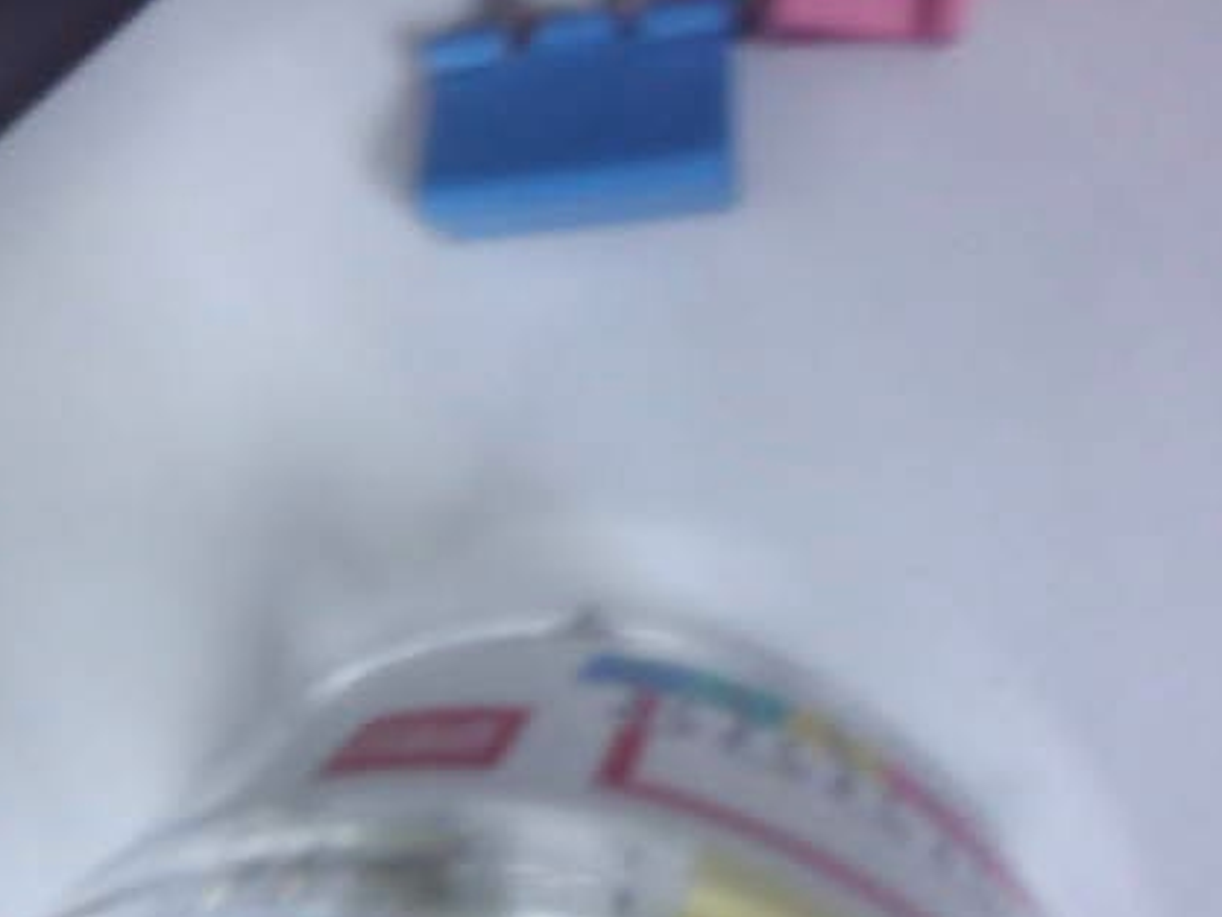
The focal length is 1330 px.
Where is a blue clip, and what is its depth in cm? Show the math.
Location: (578, 118)
Opposite edges: (416, 136), (734, 102)
Apparent span = √((734 - 416)² + (136 - 102)²) = 320 px
True span ≈ 2.5 cm
Depth = focal length · true span / apparent span = 1330 · 2.5 / 320 = 10.4 cm
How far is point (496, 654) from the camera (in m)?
0.13
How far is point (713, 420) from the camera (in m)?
0.12
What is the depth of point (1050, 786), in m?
0.12
